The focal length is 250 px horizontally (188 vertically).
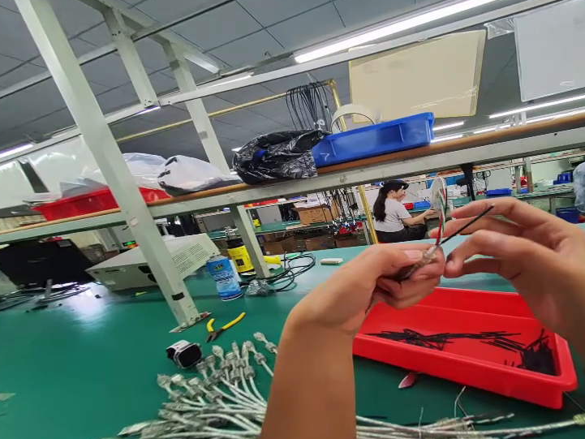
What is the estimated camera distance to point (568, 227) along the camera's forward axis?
11.6cm

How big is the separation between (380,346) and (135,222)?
70.3 centimetres

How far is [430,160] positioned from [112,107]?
3846 millimetres

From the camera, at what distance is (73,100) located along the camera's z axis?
725 mm

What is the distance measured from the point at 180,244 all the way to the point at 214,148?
824 millimetres

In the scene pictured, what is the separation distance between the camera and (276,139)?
0.56m

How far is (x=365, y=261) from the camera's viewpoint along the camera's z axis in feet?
0.48

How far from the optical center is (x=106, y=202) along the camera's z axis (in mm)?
901

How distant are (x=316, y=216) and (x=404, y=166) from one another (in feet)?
11.24

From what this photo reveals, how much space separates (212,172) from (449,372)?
28.06 inches

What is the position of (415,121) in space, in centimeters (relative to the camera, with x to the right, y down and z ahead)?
(21.0, -22.4, 41.1)

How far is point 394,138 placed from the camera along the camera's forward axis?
0.43 m

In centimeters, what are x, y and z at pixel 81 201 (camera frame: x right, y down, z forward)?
(-59.3, -6.4, 94.4)

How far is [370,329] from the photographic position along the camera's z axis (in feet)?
1.54

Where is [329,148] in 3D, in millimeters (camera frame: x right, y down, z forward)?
(73, -177, 489)

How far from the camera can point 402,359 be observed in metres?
0.31

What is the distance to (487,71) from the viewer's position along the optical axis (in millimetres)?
2259
